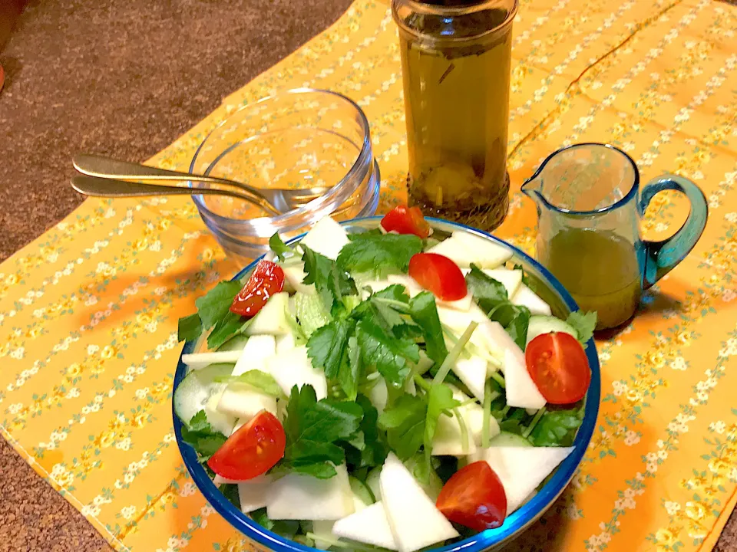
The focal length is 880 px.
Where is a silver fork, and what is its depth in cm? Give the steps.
Position in the image: (157, 174)
Edges: (74, 167), (321, 195)
Size in pixels = sqrt((321 - 74)**2 + (195 - 167)**2) = 249 px
True size ~ 14.1 cm
Depth = focal length * true size / size in pixels = 880 * 14.1 / 249 = 49.8 cm
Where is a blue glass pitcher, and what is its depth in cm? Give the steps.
Position in the image: (606, 228)
Edges: (560, 149), (639, 301)
Size in pixels = sqrt((639 - 560)**2 + (301 - 149)**2) = 171 px
True size ~ 9.0 cm
Depth = focal length * true size / size in pixels = 880 * 9.0 / 171 = 46.3 cm
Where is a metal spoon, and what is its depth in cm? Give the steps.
Position in the image: (161, 189)
Edges: (71, 185), (355, 205)
Size in pixels = sqrt((355 - 71)**2 + (205 - 185)**2) = 285 px
True size ~ 15.8 cm
Depth = focal length * true size / size in pixels = 880 * 15.8 / 285 = 48.8 cm
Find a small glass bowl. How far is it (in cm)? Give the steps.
Position in the image: (286, 162)
Edges: (197, 209), (368, 126)
Size in pixels = sqrt((368 - 197)**2 + (209 - 126)**2) = 190 px
True size ~ 12.6 cm
Depth = focal length * true size / size in pixels = 880 * 12.6 / 190 = 58.4 cm
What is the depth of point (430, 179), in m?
0.524
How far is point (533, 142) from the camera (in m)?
0.589
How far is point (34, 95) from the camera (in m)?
0.725
